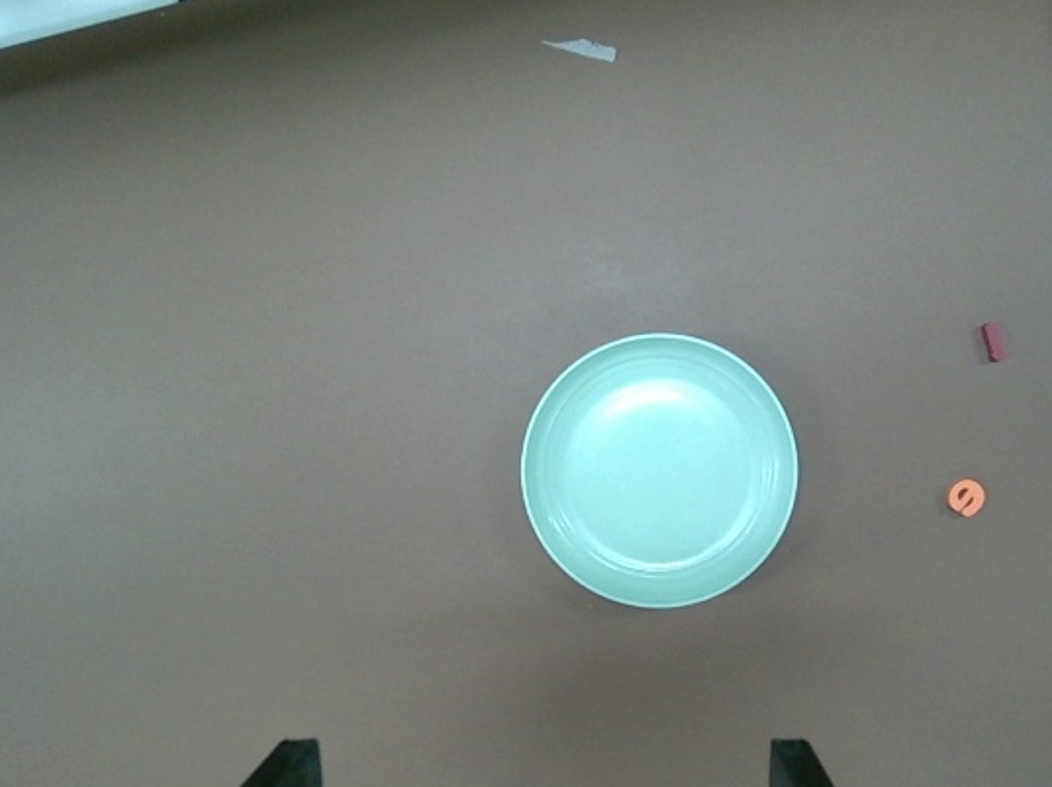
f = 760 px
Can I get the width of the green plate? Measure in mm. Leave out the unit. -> 198
